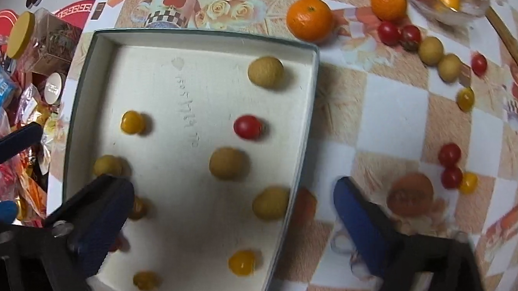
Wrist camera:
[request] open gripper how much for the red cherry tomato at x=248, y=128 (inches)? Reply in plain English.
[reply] About 0.8 in, judging by the image.
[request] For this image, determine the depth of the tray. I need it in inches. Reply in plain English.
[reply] Close to 8.0 in.
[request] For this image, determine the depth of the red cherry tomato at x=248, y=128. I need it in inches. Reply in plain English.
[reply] 6.7 in from the camera.
